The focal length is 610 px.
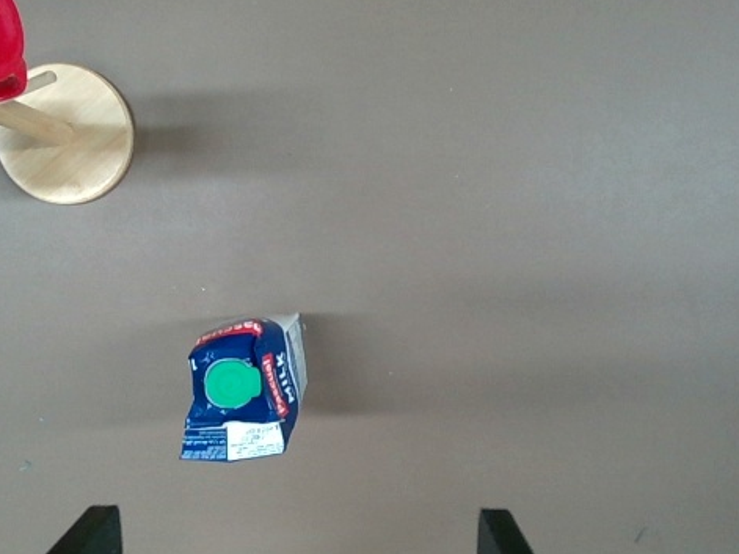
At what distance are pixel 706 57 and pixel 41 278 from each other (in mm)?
658

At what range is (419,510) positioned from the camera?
1.980 feet

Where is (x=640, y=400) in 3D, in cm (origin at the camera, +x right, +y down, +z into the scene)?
(26.9, 12.3, 60.8)

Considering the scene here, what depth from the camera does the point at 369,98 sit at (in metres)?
0.572

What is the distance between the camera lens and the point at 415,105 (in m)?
0.575

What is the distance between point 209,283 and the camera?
57.5cm

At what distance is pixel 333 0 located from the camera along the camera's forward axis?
22.22 inches

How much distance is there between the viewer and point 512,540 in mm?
136

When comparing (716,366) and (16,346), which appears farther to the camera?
(716,366)

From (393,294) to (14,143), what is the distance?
1.232 ft

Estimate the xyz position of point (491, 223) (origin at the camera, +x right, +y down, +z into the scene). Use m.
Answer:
(0.115, -0.050, 0.587)

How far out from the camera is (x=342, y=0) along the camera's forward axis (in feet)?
1.853

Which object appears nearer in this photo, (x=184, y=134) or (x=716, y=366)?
(x=184, y=134)

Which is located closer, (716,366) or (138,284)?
(138,284)

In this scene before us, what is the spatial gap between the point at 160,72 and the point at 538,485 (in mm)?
540

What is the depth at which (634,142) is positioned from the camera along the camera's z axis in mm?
590

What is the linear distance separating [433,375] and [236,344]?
0.250 m

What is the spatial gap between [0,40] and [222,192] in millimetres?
280

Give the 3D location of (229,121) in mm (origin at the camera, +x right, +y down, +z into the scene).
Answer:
(-130, -143, 566)

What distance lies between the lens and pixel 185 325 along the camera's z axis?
0.576 meters

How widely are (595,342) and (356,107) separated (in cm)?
32.2
